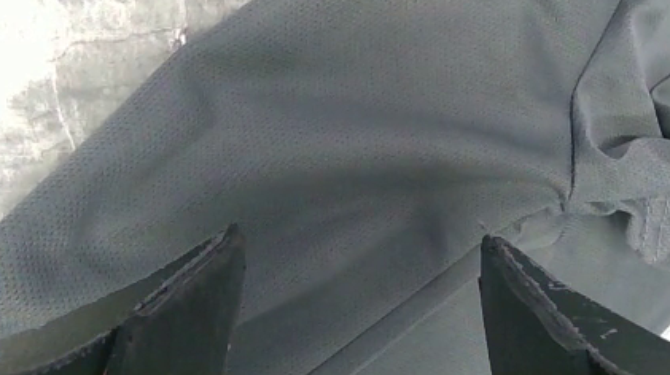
Distance from the fingertips to the grey cloth at x=479, y=69: 7.5 centimeters.
